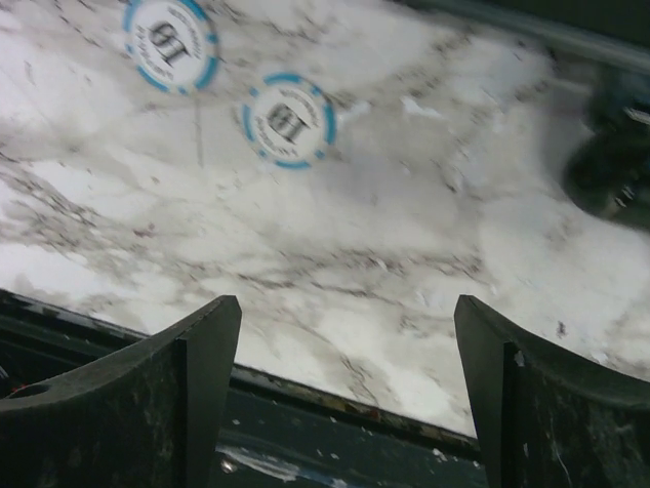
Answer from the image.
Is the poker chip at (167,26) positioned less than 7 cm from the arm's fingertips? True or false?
false
